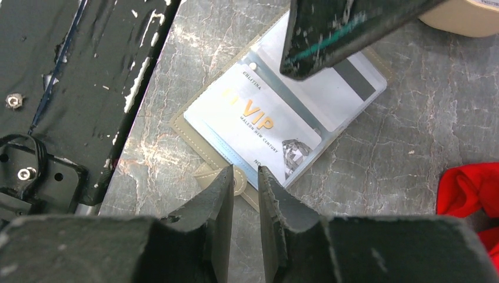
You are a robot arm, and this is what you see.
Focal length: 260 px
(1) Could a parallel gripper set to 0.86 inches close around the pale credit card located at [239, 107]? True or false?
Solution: False.
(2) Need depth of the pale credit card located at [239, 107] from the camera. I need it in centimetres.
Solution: 19.3 centimetres.
